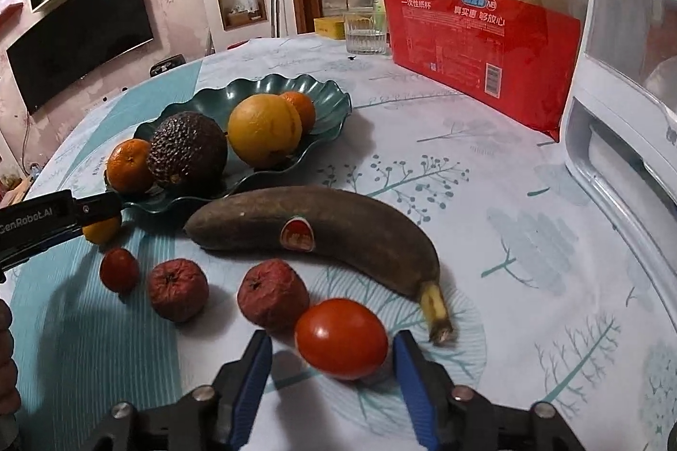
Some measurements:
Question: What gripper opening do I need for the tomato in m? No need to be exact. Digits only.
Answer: 0.04

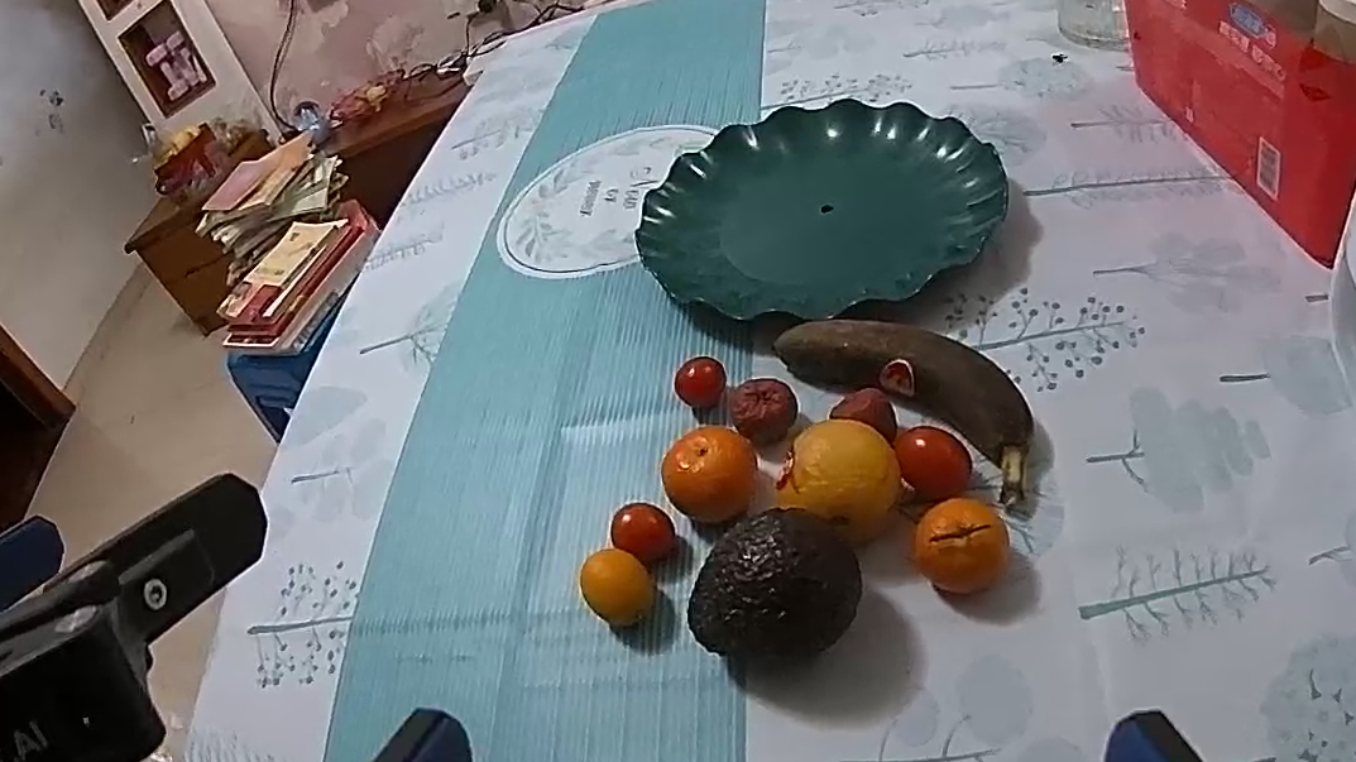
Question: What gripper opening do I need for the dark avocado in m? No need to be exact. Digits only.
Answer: 0.06

